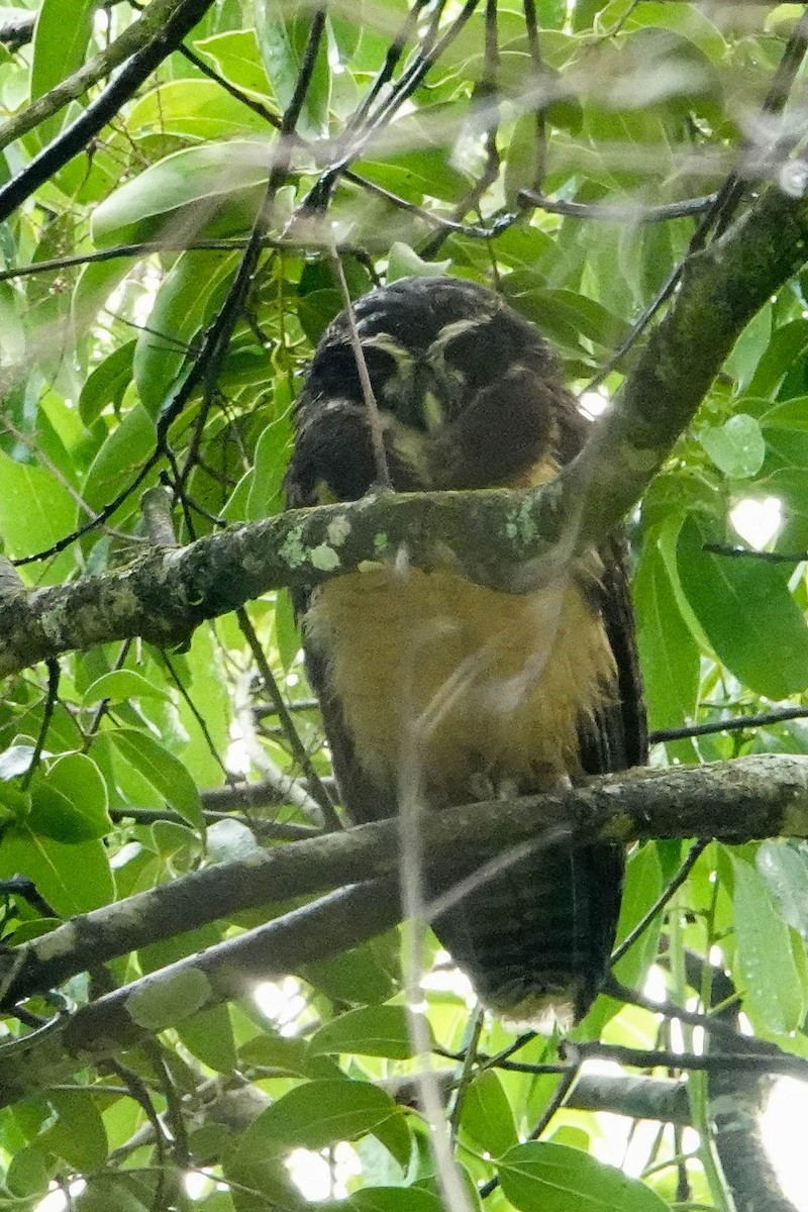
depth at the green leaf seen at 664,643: 126.0 cm
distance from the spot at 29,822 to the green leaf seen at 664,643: 39.9 cm
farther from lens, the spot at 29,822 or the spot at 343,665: the spot at 343,665
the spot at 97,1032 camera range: 107.8 cm
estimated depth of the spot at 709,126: 110.1 cm
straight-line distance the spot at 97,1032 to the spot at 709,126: 56.8 cm
